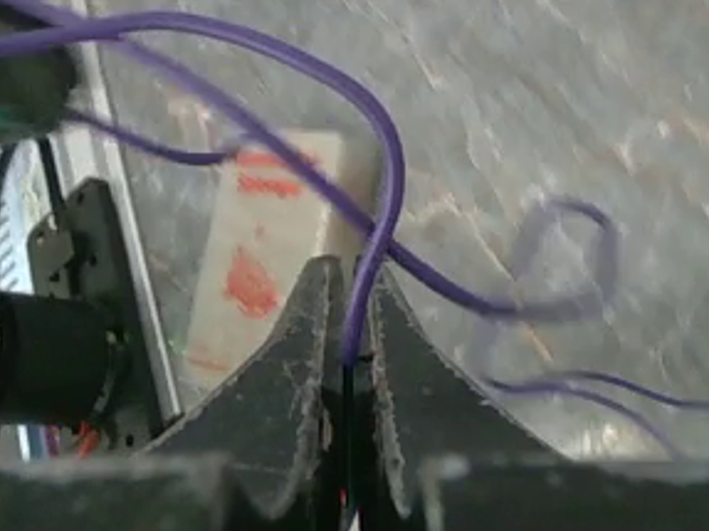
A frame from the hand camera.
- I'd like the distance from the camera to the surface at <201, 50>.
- Approximately 49.8 cm.
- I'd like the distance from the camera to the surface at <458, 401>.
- Approximately 9.3 cm.
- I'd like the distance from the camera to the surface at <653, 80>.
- Approximately 33.2 cm.
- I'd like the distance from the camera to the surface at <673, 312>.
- Approximately 31.7 cm.
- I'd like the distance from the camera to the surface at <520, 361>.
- Approximately 35.1 cm.
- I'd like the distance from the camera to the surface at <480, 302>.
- Approximately 36.6 cm.
